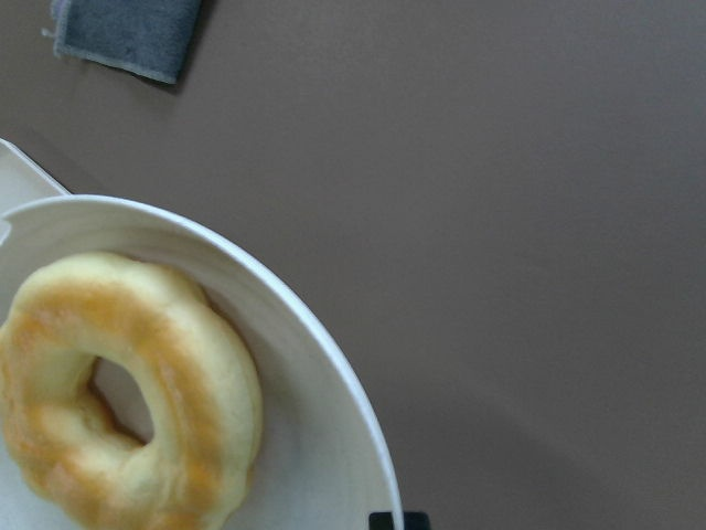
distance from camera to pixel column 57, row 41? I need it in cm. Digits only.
38.2
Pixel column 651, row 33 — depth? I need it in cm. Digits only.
23.7
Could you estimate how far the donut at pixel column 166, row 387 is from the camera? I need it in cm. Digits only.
17.0
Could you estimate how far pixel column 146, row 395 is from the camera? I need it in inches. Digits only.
7.0
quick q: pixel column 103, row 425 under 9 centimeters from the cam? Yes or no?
No
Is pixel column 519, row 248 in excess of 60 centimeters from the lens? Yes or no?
No
